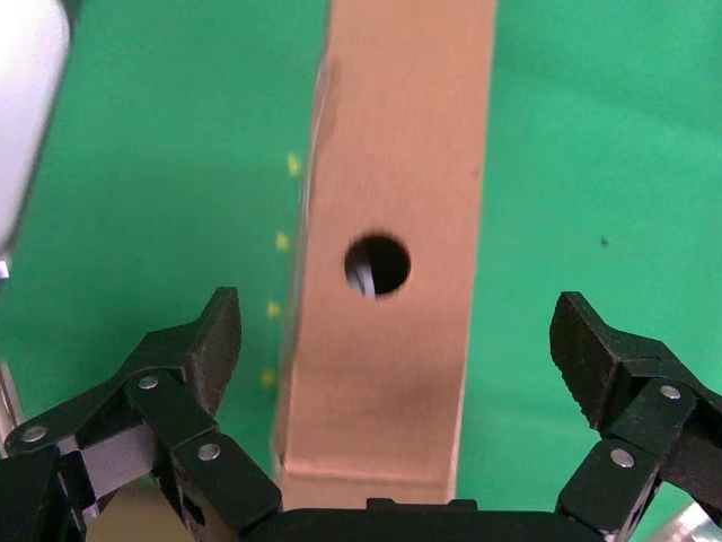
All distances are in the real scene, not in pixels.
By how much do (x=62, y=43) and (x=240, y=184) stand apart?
0.17 meters

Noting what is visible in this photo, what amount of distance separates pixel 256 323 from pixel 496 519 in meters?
0.33

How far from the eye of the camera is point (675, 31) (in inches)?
16.68

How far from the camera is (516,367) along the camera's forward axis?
401mm

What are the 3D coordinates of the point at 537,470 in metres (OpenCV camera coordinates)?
(0.145, 0.164, 0.399)

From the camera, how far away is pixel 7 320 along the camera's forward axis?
1.191 feet

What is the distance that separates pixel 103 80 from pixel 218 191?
0.401ft

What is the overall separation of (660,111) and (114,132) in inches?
17.62

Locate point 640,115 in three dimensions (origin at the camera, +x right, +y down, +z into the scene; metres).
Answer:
(0.238, -0.132, 0.415)

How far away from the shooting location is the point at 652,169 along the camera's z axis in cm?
41.2

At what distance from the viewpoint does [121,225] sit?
37.3cm

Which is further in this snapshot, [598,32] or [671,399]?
[598,32]

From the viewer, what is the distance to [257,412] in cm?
37.6

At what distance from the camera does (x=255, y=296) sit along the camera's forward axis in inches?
14.91

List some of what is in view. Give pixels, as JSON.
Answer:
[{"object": "box", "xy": [395, 136]}]

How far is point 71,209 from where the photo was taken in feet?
1.22
